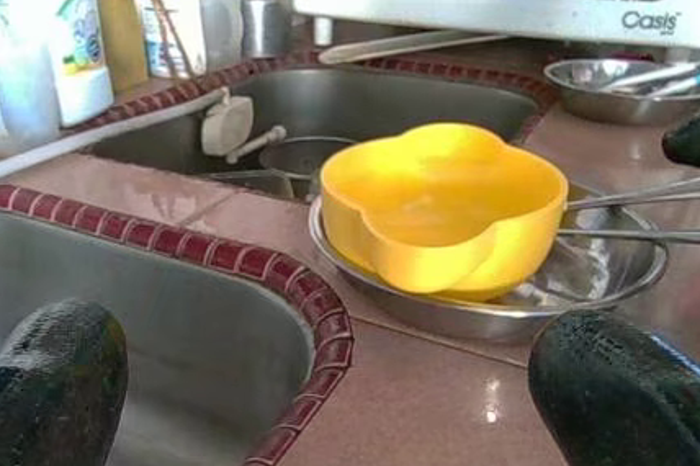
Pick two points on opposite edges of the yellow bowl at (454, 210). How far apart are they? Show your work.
Real size ≈ 10.0 cm
Endpoints: (323, 194), (559, 223)
Size in pixels = √((559 - 323)² + (223 - 194)²) = 238 px
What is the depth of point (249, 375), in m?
0.38
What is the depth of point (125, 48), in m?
0.63
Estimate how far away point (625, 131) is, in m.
0.54
